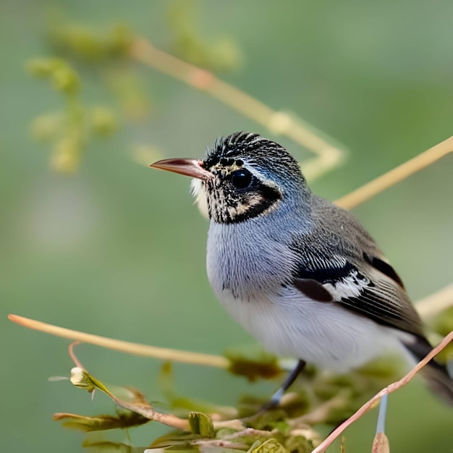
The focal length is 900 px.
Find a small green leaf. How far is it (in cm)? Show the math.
Position in the image: (100, 421)
Endpoints: (54, 420), (150, 420)
Apparent size = 150 - 54 = 96 px
True size ≈ 2.5 cm
Distance from the camera = focal length · true size / apparent size = 900 · 2.5 / 96 = 23.4 cm
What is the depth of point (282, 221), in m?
0.238
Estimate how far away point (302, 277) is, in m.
0.234
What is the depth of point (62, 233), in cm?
34.5
